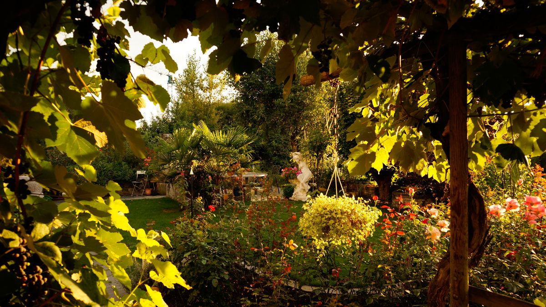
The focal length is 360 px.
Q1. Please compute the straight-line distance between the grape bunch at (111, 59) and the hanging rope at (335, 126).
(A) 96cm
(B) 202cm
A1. B

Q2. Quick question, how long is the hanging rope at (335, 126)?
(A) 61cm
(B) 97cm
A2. B

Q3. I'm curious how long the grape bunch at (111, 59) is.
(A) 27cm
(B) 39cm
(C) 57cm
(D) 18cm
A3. D

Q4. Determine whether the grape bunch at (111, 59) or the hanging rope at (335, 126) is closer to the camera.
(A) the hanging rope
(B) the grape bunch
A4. B

